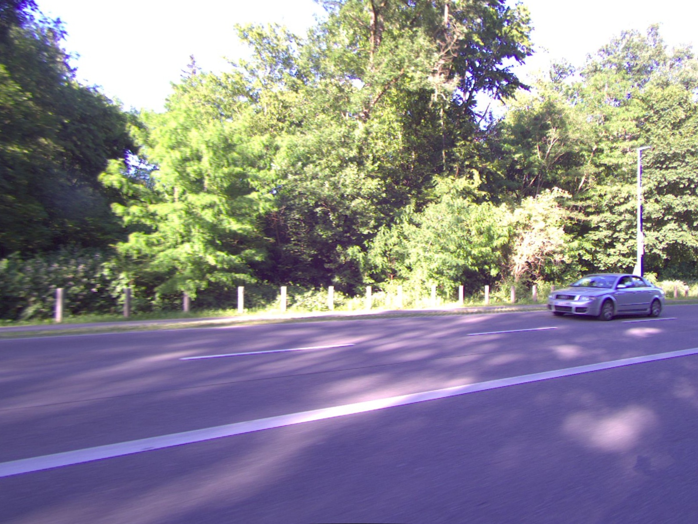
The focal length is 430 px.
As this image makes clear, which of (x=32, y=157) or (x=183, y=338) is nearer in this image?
(x=183, y=338)

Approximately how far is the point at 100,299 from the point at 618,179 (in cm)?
2972

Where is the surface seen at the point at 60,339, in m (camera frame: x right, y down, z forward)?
(-5.12, 1.33, 7.77)

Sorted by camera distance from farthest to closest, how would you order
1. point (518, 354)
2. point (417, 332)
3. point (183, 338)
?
1. point (417, 332)
2. point (183, 338)
3. point (518, 354)

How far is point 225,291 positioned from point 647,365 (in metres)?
13.1

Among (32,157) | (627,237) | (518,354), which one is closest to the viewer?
(518,354)

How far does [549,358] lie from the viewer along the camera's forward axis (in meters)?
6.83

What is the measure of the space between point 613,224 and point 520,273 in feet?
26.2

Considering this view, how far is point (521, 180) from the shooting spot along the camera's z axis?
1177 inches

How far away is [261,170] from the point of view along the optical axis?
19720 millimetres

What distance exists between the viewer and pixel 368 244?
21.7 meters

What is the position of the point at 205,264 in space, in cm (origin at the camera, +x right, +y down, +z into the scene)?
(-476, 7, 1436)

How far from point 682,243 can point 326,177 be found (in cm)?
2425

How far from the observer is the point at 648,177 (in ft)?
82.1

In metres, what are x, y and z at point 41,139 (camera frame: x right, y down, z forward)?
(-12.97, -4.99, 18.56)

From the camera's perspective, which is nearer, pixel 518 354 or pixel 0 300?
pixel 518 354

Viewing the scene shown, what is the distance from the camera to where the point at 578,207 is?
30.6 meters

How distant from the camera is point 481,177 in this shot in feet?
79.0

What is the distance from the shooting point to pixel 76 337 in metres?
7.90

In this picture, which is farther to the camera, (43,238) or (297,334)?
(43,238)

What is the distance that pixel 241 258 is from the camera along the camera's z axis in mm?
15827

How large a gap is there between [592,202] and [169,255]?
29334mm

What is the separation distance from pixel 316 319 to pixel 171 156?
6582mm
